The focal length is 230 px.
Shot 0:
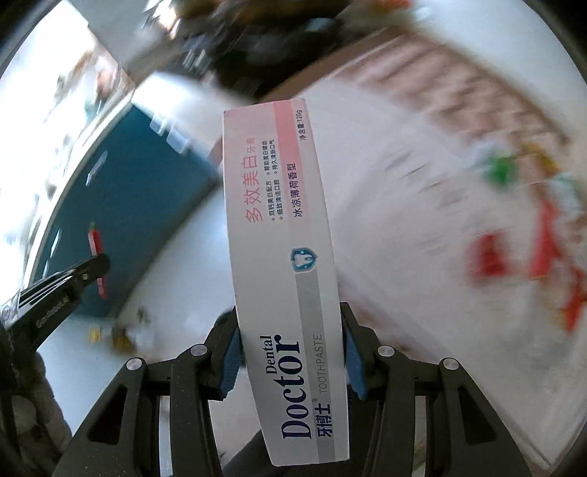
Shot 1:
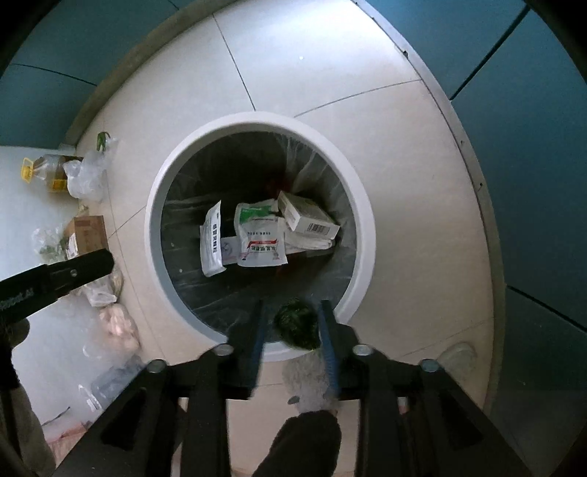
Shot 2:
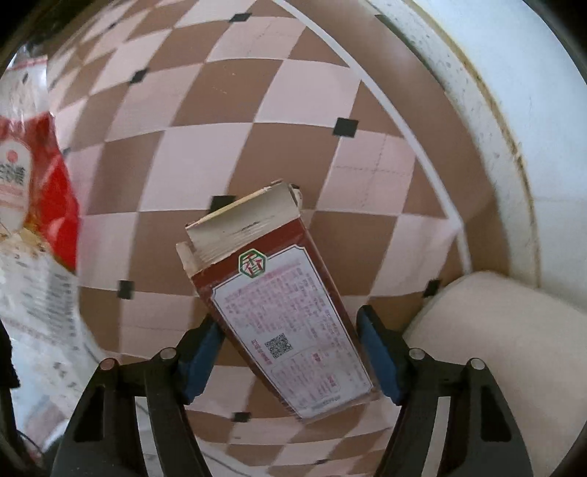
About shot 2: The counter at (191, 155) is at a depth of 11cm.
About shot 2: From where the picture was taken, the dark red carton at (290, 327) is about 9cm away.
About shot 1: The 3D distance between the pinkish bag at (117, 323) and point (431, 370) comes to 87cm.
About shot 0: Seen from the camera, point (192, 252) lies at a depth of 116cm.
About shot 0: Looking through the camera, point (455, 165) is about 19cm away.
